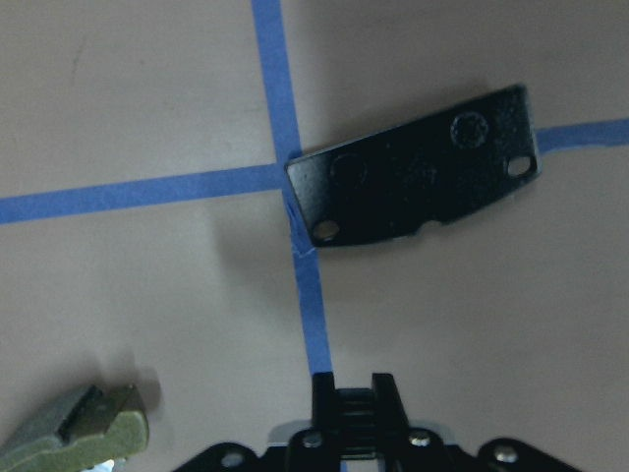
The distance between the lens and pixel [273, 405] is 20.2 cm.
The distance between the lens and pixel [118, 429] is 18.1 cm.
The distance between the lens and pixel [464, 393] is 20.3 cm.
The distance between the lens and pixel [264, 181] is 17.5 cm.
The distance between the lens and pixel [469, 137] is 16.2 cm.
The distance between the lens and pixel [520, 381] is 20.2 cm.
